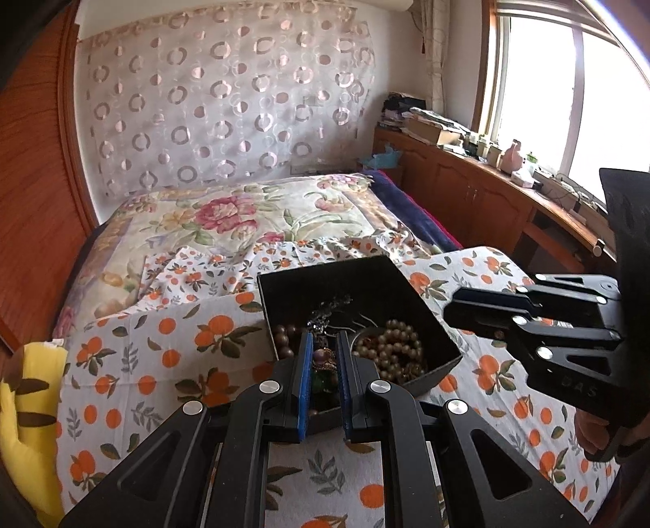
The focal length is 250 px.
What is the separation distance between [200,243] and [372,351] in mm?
777

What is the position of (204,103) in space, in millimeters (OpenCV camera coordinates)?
(-856, -1233, 1309)

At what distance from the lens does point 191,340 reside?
0.216 metres

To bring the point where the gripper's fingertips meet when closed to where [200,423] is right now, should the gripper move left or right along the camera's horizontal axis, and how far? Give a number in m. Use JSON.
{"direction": "left", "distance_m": 0.037}

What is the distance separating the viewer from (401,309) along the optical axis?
0.222 meters

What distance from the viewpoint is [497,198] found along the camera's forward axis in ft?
3.539

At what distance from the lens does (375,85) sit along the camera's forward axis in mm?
1623

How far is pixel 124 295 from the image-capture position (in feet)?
1.766

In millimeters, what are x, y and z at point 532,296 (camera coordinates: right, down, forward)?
(132, 13, 118)

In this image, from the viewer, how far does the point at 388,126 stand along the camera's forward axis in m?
1.818

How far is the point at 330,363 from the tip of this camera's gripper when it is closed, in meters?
0.071

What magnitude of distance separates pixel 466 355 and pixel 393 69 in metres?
2.340

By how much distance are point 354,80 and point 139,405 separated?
221.8cm

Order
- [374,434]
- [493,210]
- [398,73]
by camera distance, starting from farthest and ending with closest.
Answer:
[398,73]
[493,210]
[374,434]

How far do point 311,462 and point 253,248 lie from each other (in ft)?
2.215

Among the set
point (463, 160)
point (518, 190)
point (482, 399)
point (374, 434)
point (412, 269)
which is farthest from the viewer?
point (463, 160)

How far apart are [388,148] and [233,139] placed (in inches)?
48.11

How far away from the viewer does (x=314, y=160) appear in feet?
6.298

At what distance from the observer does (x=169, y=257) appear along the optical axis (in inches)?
27.66

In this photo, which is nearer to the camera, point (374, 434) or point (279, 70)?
point (374, 434)

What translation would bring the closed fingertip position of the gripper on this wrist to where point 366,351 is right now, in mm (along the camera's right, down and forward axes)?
(35, 28, 72)

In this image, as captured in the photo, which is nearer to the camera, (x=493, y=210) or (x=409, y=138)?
(x=493, y=210)

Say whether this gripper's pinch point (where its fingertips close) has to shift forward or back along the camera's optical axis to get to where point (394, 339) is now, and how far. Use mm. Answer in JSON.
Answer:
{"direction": "forward", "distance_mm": 75}

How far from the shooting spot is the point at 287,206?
100.6 centimetres

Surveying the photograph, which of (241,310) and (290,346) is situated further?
(241,310)

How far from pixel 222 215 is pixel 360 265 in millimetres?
868

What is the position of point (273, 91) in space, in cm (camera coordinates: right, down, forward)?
(-38.0, -136.4, 144.5)
